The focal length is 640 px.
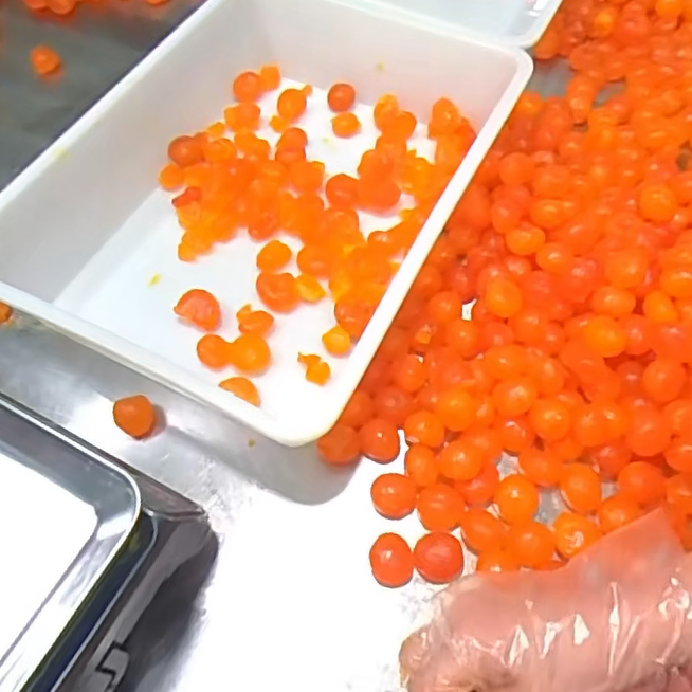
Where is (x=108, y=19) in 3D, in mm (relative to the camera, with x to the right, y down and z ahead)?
(-282, -387, 751)

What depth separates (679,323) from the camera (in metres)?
0.468

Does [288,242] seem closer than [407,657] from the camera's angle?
No

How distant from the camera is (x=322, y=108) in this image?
0.649 meters

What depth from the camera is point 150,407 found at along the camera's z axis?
48.0 centimetres

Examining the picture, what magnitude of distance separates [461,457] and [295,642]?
0.525ft

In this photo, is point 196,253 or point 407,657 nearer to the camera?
point 407,657

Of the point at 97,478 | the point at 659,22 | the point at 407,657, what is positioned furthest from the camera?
the point at 659,22

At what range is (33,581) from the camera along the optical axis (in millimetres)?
306

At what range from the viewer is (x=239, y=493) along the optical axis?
46.3 centimetres

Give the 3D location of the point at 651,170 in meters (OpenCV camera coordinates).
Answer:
(0.271, -0.156, 0.571)

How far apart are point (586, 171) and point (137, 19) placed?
0.547 meters

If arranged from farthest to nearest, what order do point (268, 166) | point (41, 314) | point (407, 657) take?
point (268, 166), point (41, 314), point (407, 657)

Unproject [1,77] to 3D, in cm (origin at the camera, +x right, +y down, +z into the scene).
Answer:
(-36.7, -28.6, 67.6)

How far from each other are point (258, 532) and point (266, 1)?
490mm

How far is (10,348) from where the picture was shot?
0.515 m

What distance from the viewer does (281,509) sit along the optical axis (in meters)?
0.462

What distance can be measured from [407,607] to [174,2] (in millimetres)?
706

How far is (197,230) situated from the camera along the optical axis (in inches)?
22.20

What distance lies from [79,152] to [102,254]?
8.4 centimetres

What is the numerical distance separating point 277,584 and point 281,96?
46.0 cm

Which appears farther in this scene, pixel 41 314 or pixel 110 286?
pixel 110 286

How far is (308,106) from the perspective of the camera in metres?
0.651
